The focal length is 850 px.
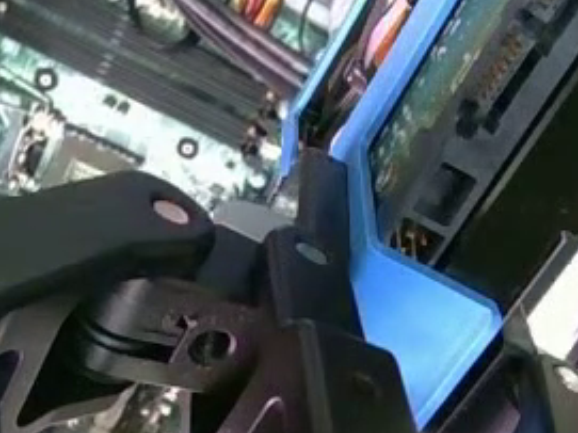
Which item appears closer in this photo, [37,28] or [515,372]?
[515,372]

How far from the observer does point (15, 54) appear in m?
0.419

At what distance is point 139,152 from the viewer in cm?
43.9

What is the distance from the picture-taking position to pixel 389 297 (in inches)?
5.07

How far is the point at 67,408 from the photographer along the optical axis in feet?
0.341

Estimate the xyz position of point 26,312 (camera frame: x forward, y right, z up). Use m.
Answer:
(0.088, -0.027, -0.010)

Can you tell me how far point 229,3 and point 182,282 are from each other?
10.29 inches

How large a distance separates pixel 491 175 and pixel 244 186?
317 millimetres

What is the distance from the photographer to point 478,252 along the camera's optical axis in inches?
5.39

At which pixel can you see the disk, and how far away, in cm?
(506, 3), 12.9 cm

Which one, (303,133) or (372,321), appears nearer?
(372,321)

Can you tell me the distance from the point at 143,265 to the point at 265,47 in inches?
10.09

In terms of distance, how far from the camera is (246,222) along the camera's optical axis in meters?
0.127

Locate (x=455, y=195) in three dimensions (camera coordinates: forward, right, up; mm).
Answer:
(135, 27, 3)

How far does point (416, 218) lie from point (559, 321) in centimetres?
38.6

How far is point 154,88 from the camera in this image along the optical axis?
16.60 inches

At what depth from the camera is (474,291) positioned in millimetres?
137

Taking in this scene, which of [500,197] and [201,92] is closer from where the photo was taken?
[500,197]
